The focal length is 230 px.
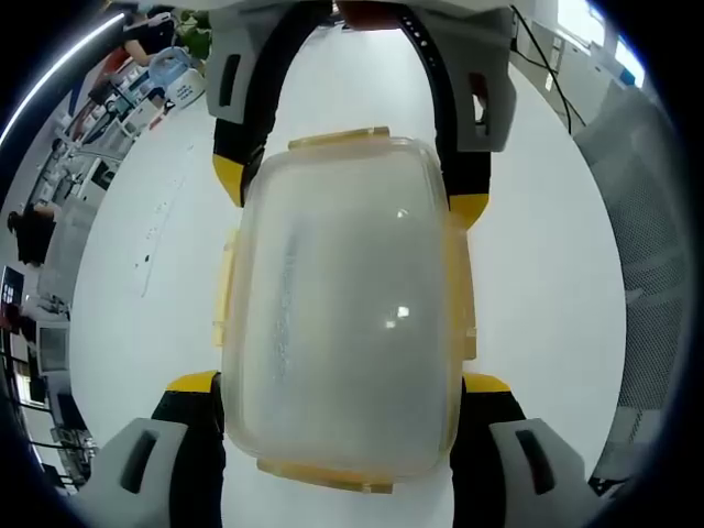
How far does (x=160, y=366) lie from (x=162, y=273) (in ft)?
0.369

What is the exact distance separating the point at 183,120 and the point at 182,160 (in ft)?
0.761

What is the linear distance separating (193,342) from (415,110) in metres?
0.340

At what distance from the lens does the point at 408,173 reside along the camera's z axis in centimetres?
15.2

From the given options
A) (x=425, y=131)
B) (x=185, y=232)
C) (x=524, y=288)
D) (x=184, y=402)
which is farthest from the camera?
(x=185, y=232)

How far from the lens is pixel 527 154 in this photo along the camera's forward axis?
0.558ft

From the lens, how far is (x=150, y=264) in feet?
0.756

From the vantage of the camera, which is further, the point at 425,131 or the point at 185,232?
the point at 185,232

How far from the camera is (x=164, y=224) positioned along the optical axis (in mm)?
246

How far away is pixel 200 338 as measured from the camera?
17.9 cm

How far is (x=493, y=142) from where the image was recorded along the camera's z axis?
71 millimetres

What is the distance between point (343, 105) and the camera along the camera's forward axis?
24.0 centimetres

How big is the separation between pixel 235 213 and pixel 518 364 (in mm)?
282

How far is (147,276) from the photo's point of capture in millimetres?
225

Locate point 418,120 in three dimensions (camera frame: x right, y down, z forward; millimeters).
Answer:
(77, -158, 208)

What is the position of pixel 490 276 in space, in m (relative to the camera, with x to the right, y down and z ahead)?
(0.104, 0.008, 0.147)

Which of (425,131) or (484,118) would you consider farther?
(425,131)
